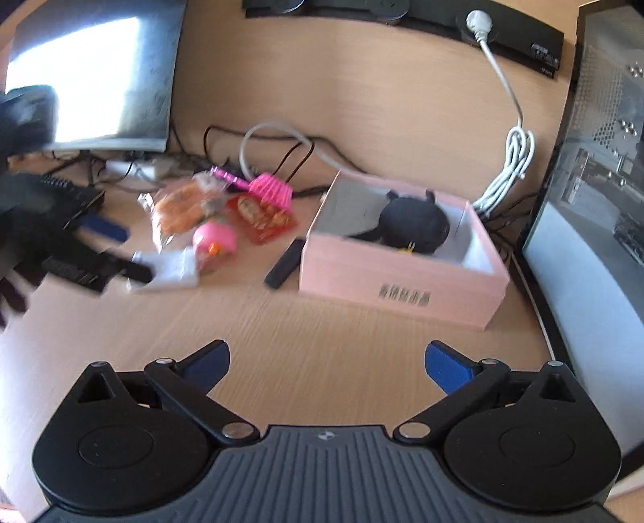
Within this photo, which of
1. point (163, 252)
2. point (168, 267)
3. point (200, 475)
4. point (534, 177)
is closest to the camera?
point (200, 475)

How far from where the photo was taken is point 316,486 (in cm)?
4.2

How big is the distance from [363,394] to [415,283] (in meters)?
0.11

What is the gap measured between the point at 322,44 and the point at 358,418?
0.48 m

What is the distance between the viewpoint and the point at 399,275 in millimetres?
267

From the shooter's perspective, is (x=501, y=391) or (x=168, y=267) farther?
(x=168, y=267)

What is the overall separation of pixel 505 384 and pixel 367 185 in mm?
380

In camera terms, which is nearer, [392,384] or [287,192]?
[392,384]

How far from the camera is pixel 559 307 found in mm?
255

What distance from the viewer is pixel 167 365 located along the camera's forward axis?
0.08 metres

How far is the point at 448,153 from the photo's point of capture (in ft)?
1.35

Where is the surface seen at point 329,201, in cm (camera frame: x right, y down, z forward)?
(0.5, -8.5, 36.0)

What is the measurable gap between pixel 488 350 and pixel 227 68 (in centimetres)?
56.0

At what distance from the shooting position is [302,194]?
47.3 cm

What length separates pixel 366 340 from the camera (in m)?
0.26

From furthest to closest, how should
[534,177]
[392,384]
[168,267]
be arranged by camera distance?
[534,177] > [168,267] > [392,384]

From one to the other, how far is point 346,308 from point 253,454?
0.24m

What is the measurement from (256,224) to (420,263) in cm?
20.3

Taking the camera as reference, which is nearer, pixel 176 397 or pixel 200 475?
pixel 200 475

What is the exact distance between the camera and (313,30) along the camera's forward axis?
0.35 metres

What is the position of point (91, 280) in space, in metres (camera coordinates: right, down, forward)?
(-0.153, 0.006, 0.153)

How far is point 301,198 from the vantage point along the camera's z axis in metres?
0.47

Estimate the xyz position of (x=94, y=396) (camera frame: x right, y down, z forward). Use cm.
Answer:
(-6.6, 3.6, 6.2)
